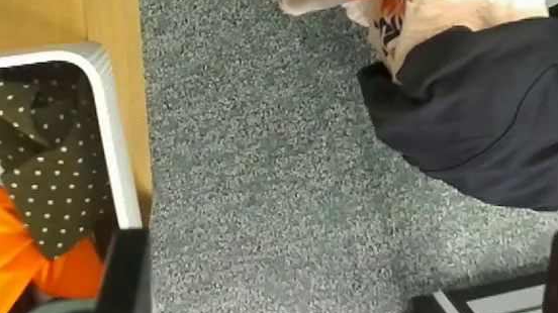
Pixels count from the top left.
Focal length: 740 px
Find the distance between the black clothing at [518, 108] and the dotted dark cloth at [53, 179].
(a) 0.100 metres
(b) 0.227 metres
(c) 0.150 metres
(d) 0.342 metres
(d)
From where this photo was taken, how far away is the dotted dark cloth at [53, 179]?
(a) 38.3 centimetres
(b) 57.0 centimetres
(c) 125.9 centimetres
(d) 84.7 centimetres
(b)
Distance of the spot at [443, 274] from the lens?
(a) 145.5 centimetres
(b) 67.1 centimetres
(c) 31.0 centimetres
(a)
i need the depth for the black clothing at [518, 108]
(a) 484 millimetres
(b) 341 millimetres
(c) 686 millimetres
(a)
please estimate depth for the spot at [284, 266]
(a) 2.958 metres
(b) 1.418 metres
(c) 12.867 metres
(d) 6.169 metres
(b)
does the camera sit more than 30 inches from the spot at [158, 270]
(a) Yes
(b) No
(a)
